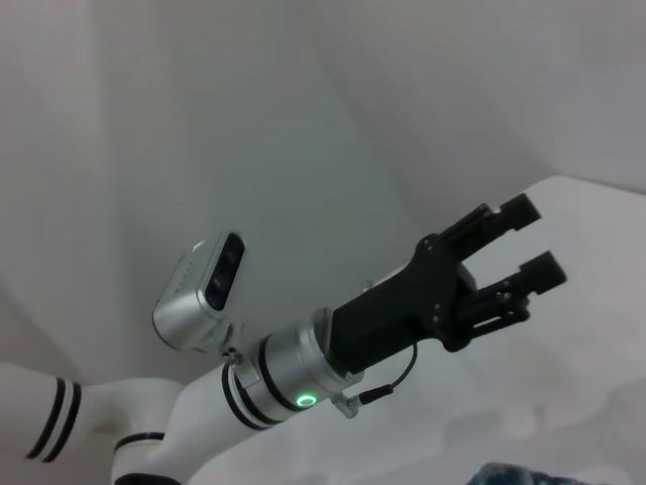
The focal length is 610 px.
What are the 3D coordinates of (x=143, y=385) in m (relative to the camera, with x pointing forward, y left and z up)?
(0.526, 0.159, -0.121)

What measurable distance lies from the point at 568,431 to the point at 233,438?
0.793 ft

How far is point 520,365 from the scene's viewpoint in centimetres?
52.7

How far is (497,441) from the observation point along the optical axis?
468 millimetres

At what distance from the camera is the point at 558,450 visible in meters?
0.43

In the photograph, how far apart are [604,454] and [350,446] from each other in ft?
0.72

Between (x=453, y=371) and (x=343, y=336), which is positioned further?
(x=453, y=371)

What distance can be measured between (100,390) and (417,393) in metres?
0.28

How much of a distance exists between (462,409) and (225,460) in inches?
10.59

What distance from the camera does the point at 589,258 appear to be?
60.5 centimetres

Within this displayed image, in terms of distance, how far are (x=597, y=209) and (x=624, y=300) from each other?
0.17 m

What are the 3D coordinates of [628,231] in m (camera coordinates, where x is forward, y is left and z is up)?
(0.610, -0.294, 0.012)

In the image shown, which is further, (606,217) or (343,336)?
(606,217)

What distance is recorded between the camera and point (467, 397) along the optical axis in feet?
1.73

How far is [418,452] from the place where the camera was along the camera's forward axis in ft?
1.65

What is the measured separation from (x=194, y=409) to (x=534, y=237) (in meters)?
0.43

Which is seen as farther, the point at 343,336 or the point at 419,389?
the point at 419,389

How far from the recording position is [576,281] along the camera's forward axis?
0.59 metres

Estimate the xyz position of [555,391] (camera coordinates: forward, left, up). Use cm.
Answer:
(48.1, -17.6, -11.5)

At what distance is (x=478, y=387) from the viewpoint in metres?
0.53

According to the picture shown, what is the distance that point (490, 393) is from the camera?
0.52 meters
